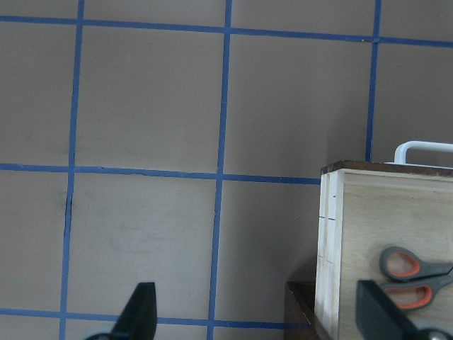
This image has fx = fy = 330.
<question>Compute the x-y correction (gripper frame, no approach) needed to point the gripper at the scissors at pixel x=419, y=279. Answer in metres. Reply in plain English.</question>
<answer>In the gripper frame, pointing the fingers straight at the scissors at pixel x=419, y=279 calls for a shift of 0.23 metres right and 0.10 metres down.</answer>
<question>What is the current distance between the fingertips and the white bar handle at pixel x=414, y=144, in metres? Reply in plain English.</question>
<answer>The gap from the gripper tips to the white bar handle at pixel x=414, y=144 is around 0.33 metres.</answer>
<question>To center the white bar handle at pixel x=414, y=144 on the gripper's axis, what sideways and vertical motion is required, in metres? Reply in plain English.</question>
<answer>Aligning the claw with the white bar handle at pixel x=414, y=144 in the gripper's frame takes 0.21 metres right and 0.06 metres up.</answer>
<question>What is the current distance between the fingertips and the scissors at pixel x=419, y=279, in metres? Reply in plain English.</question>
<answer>The gap from the gripper tips to the scissors at pixel x=419, y=279 is around 0.34 metres.</answer>
